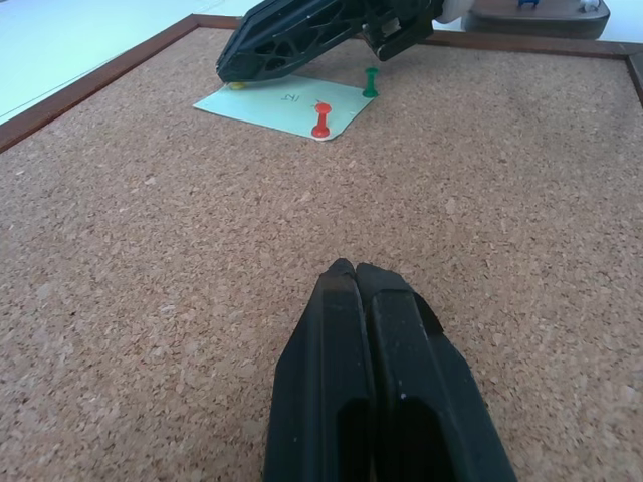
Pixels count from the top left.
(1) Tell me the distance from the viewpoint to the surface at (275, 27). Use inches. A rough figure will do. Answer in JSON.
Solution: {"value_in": 7}
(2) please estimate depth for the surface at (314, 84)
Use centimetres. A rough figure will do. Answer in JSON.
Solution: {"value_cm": 20}
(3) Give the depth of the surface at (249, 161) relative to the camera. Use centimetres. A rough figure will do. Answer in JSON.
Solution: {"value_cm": 16}
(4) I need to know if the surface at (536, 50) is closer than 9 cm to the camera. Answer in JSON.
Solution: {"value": false}
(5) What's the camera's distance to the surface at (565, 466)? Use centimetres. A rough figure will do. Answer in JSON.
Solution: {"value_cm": 8}
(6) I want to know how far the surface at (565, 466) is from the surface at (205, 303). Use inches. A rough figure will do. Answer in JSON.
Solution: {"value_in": 4}
